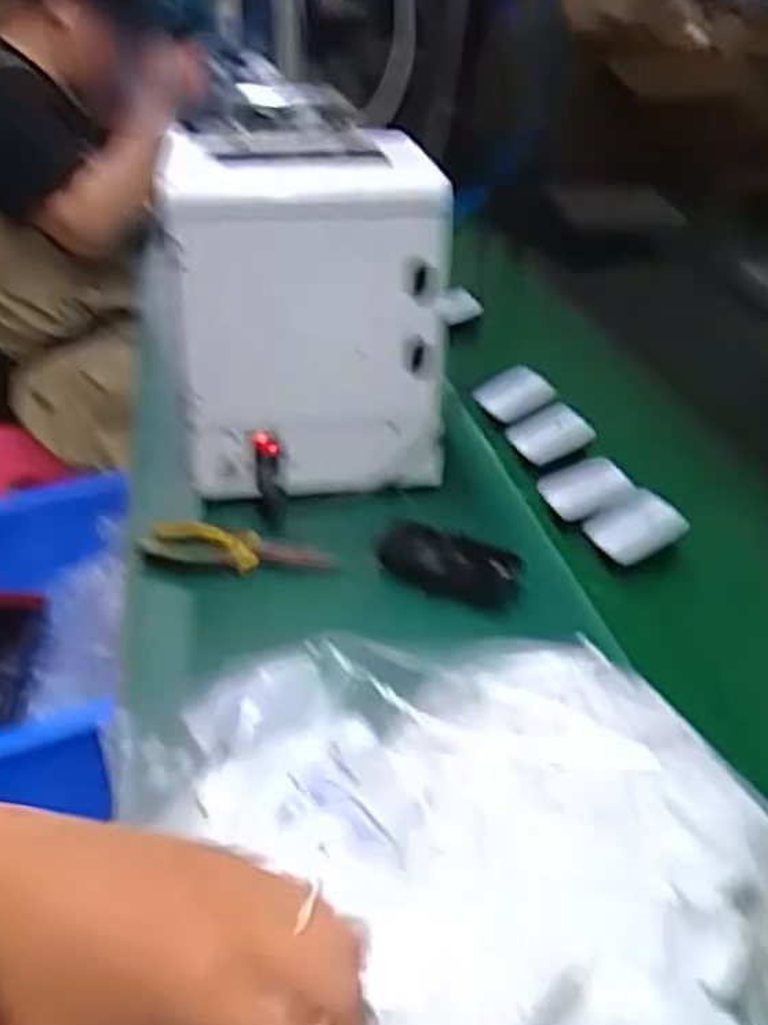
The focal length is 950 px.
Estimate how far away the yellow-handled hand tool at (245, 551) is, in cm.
76.2
